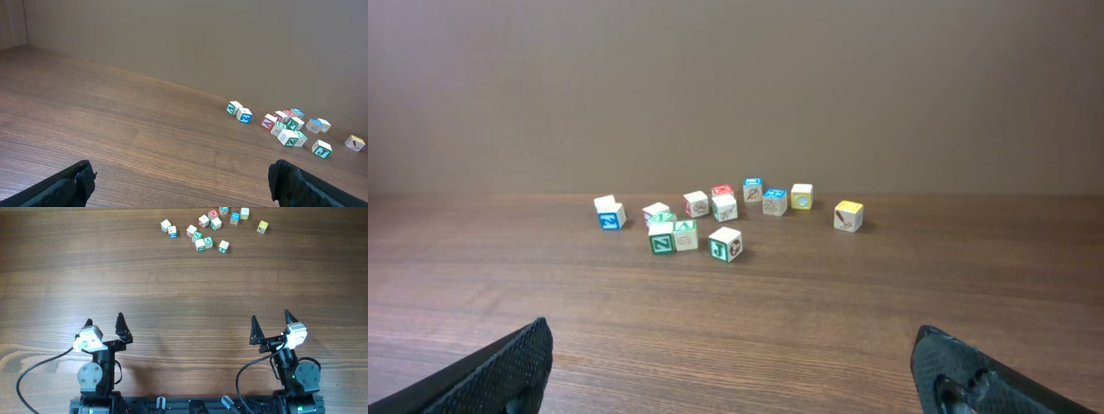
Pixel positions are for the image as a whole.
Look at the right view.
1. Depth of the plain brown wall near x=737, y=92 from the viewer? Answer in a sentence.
By my estimate, the plain brown wall near x=737, y=92 is 22.9 in from the camera.
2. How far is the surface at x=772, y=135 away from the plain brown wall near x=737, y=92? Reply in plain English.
Straight-line distance, the surface at x=772, y=135 to the plain brown wall near x=737, y=92: 3.4 in.
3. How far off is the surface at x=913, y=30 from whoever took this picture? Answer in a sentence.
Looking through the camera, the surface at x=913, y=30 is about 19.5 in away.
